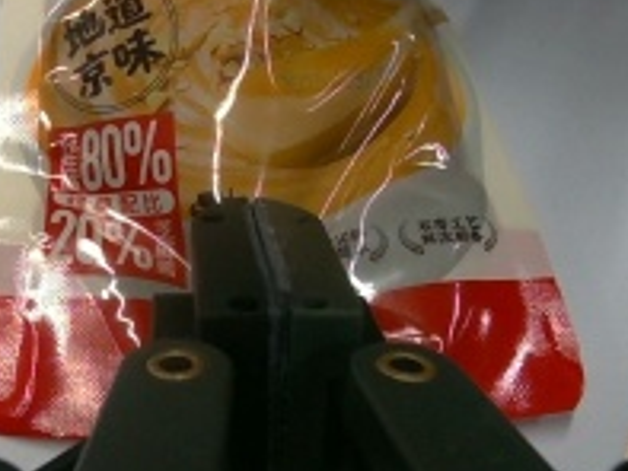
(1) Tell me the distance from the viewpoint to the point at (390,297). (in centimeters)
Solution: Looks like 10.3 cm.
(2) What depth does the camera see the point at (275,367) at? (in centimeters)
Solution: Around 8.0 cm.
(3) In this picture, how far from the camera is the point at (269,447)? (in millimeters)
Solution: Depth: 81 mm.
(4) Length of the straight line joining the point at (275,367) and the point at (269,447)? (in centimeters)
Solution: Roughly 1.0 cm.
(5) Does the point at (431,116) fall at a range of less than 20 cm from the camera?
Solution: Yep
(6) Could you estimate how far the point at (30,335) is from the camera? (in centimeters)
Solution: Around 9.8 cm.
